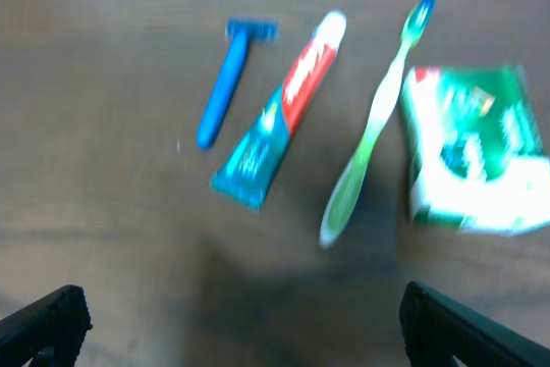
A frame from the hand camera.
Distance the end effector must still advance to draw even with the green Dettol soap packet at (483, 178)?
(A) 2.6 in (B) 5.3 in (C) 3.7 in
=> (A) 2.6 in
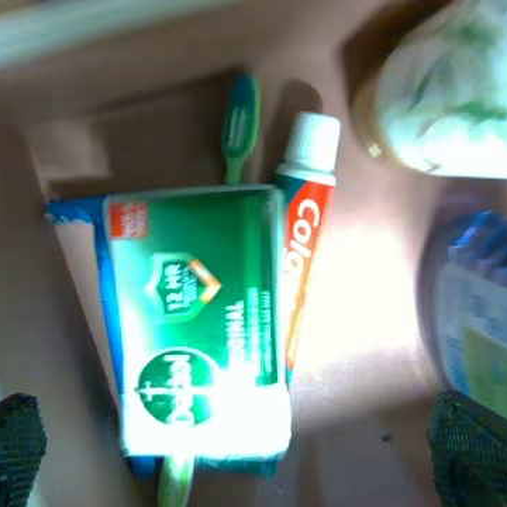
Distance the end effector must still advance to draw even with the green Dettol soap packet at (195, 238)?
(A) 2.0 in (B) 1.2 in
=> (A) 2.0 in
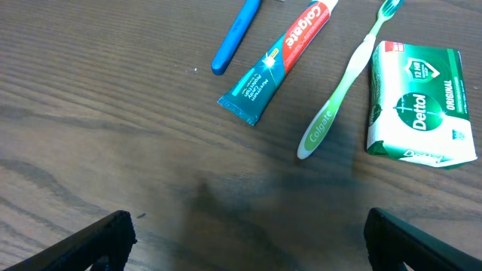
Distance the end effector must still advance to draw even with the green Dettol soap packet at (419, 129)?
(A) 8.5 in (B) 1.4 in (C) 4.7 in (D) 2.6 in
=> (D) 2.6 in
